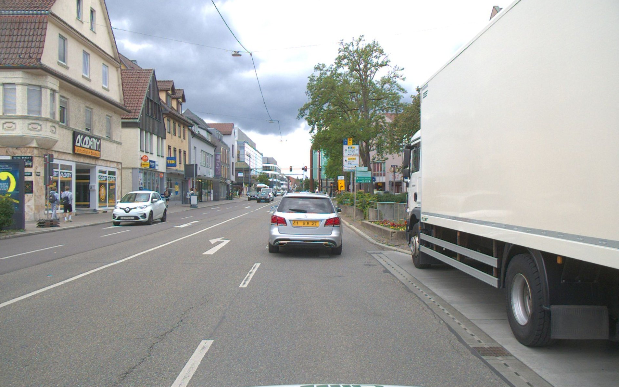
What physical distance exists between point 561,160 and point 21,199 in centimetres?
2004

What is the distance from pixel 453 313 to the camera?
22.9ft

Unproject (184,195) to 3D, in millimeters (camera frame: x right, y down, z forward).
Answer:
(-14401, 215, 60683)

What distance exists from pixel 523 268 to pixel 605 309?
2.89 ft

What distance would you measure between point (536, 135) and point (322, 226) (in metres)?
7.16

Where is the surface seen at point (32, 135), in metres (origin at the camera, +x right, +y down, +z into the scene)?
(-13.54, -2.71, 25.73)

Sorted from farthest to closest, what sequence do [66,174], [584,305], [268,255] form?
[66,174] → [268,255] → [584,305]

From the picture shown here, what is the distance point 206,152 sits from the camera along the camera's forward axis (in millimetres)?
72634

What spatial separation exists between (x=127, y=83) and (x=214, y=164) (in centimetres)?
3415

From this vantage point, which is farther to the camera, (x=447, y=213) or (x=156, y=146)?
(x=156, y=146)

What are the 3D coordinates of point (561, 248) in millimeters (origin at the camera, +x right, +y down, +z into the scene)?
(2198, 455, 4553)

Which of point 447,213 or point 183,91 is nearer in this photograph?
point 447,213

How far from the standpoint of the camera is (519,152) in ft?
17.9

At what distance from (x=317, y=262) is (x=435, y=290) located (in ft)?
11.7

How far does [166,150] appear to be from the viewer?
51251 millimetres

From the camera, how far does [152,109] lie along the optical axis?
46.4 metres

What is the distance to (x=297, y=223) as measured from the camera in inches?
471

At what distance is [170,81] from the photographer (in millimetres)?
53811

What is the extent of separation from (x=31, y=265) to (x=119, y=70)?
96.9ft

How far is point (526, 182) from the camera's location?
17.5 ft

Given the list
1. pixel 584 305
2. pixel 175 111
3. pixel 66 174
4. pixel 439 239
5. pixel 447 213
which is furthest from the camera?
pixel 175 111

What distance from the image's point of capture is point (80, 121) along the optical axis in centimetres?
3104

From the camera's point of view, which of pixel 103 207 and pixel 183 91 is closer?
pixel 103 207
